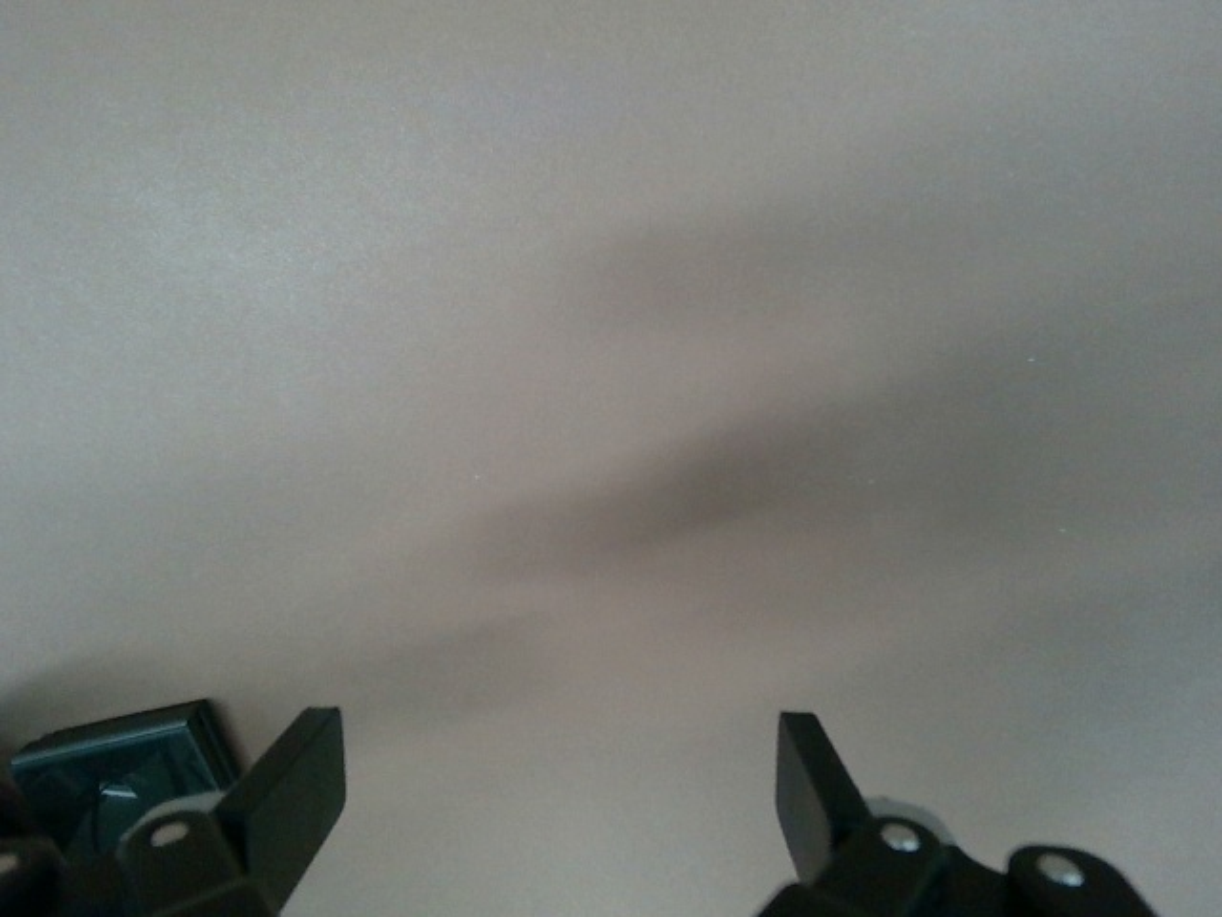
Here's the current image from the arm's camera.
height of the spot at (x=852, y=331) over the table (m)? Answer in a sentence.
Its height is 0.000 meters.
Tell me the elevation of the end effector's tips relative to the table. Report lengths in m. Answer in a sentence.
The drop is 0.115 meters.
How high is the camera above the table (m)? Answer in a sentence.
The camera is at 0.253 meters.
